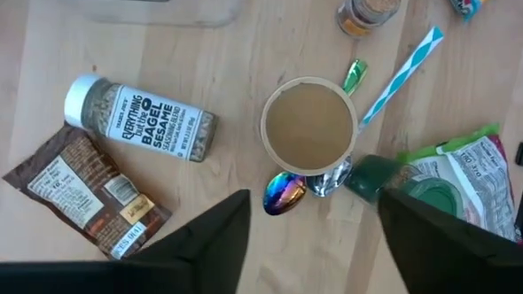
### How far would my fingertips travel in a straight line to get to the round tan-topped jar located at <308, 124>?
2.4 in.

